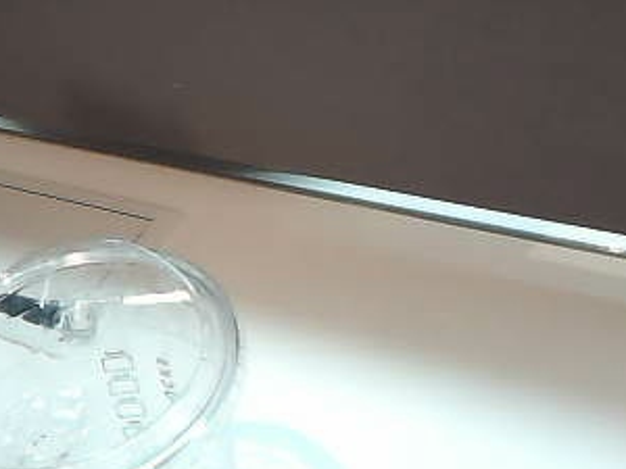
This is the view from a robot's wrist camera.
The range from the camera to point column 583, row 136 is 0.433 m.
Out of point column 435, row 430 and point column 107, row 211, the one further from the camera is point column 107, row 211.
The vector from point column 107, row 211 to point column 199, row 146 has a length of 0.067 m.
The distance between the lens and point column 241, row 138 is 0.527 m.
